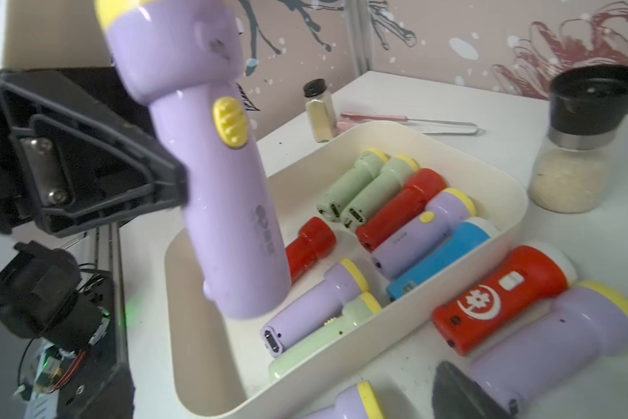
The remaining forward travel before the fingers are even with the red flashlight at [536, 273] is 0.14 metres.
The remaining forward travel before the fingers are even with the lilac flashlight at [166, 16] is 0.04 metres.
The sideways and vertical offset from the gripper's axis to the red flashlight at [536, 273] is 0.21 metres to the right and 0.07 metres down.
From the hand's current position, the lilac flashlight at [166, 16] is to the left.
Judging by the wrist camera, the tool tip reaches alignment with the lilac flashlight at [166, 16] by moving up.
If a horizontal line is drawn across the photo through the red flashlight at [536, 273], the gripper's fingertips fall below it.
